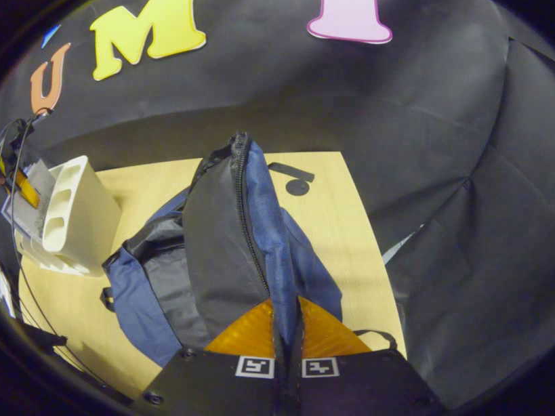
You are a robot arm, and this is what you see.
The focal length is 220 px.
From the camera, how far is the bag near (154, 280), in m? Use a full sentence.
The bag near (154, 280) appears at a camera distance of 0.346 metres.
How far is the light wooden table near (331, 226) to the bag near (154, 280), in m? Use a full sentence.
The bag near (154, 280) lies at a distance from the light wooden table near (331, 226) of about 0.371 metres.
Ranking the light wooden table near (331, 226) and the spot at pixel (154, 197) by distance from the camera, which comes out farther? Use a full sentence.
Of the two, the light wooden table near (331, 226) and the spot at pixel (154, 197), the farther is the spot at pixel (154, 197).
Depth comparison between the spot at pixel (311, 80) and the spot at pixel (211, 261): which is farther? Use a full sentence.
Depth comparison of the spot at pixel (311, 80) and the spot at pixel (211, 261): the farther is the spot at pixel (311, 80).
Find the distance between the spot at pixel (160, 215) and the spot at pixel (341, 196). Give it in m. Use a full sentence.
The real-world distance between the spot at pixel (160, 215) and the spot at pixel (341, 196) is approximately 0.427 metres.
